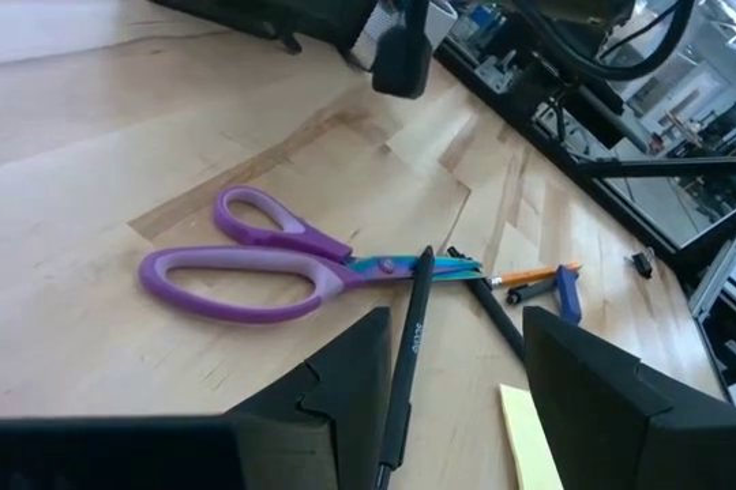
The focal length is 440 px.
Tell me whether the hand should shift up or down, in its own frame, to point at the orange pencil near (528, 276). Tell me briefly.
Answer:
Move down.
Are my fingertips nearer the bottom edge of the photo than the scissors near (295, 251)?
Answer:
Yes.
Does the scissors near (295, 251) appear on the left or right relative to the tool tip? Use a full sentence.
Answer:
To bring the tool in line with the scissors near (295, 251), nudge it left.
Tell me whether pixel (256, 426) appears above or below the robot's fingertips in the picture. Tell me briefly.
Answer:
Pixel (256, 426) appears below the robot's fingertips in the picture.
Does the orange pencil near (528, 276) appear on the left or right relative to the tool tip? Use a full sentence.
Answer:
To bring the tool in line with the orange pencil near (528, 276), nudge it right.
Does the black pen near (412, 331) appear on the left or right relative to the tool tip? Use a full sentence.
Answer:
To bring the tool in line with the black pen near (412, 331), nudge it left.
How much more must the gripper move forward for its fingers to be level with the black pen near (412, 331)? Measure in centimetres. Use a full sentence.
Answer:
Ignoring sideways offset, the black pen near (412, 331) is ahead of the fingertips along the gripper's axis by 11.1 cm.
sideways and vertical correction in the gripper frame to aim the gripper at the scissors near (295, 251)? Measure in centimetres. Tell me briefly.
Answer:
It's 7.4 cm left and 2.3 cm down.
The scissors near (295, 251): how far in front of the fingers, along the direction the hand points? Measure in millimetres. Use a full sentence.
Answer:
The axial distance from the jaws to the scissors near (295, 251) is 118 mm.
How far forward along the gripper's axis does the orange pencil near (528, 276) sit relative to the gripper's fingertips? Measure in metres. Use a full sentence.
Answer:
Counting only the direction the gripper points, the orange pencil near (528, 276) is ahead of the jaw tips by 0.243 m.
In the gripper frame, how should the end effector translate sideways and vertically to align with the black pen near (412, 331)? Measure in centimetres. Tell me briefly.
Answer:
It's 1.4 cm left and 6.6 cm down.
